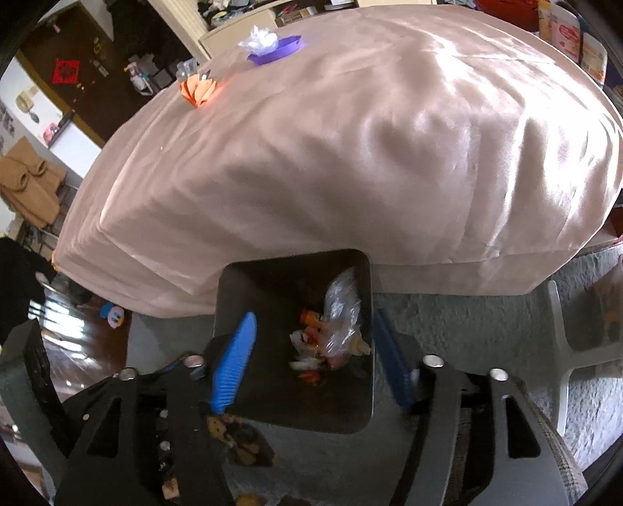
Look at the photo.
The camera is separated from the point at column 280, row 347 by 396mm.
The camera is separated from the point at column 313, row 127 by 121mm.
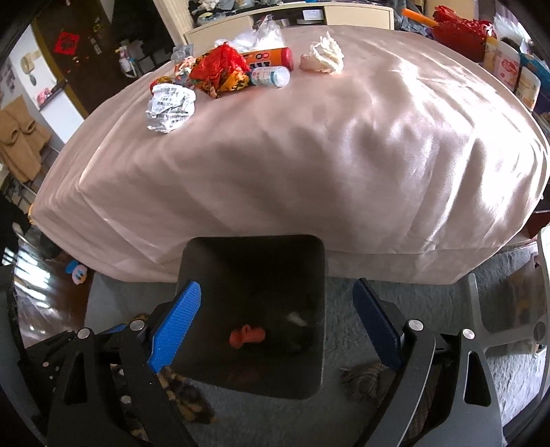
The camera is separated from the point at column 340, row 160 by 131mm.
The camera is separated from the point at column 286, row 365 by 182mm.
